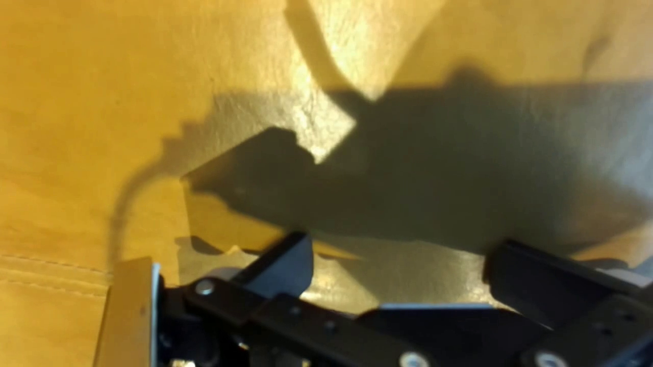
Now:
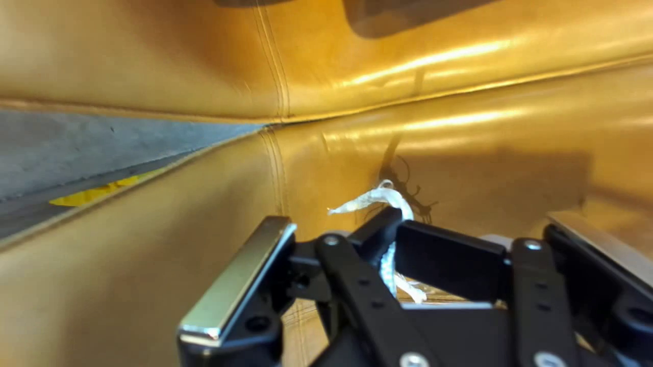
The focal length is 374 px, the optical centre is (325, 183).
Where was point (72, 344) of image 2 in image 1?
out of view
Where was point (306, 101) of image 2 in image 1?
out of view
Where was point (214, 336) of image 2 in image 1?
moved
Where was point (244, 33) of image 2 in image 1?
out of view
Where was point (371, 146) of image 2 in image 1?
out of view
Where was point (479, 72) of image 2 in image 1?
out of view
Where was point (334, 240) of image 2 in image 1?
on the gripper
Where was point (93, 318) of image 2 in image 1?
out of view
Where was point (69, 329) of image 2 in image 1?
out of view
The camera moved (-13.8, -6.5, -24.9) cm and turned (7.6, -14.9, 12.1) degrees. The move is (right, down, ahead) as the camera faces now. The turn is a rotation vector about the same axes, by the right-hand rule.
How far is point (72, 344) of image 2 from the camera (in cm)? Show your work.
Match in image 1: out of view, so can't triangulate
Estimated depth ≈ 20.5 cm
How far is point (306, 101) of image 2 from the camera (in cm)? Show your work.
Match in image 1: out of view, so can't triangulate
Estimated depth ≈ 35.4 cm
